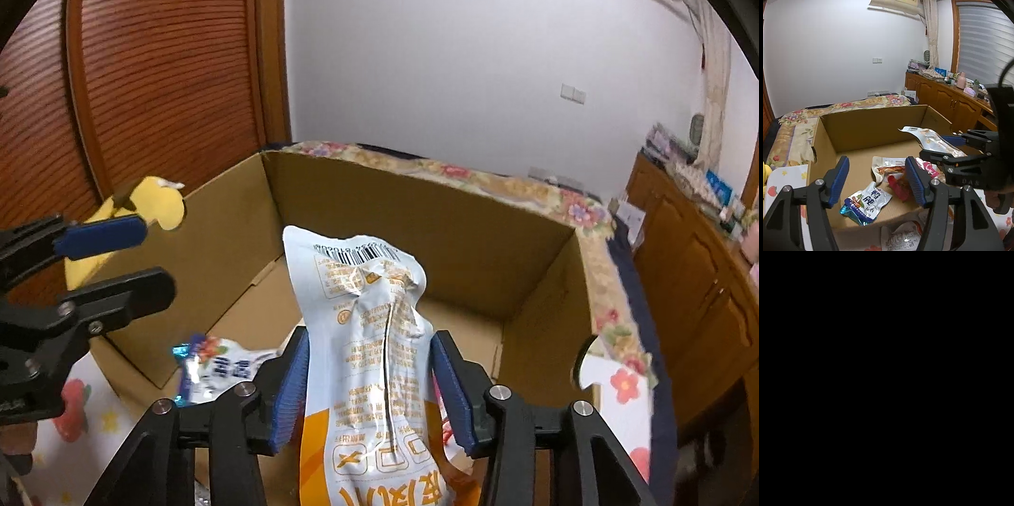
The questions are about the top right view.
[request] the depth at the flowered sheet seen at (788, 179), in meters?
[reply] approximately 0.200 m
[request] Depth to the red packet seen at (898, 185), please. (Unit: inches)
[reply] approximately 9.0 in
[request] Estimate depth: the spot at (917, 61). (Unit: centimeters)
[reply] approximately 189.8 cm
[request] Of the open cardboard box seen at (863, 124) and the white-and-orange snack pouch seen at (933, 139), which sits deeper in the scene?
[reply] the open cardboard box
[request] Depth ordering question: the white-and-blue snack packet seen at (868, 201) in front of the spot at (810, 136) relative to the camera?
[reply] yes
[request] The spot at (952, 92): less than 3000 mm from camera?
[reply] yes
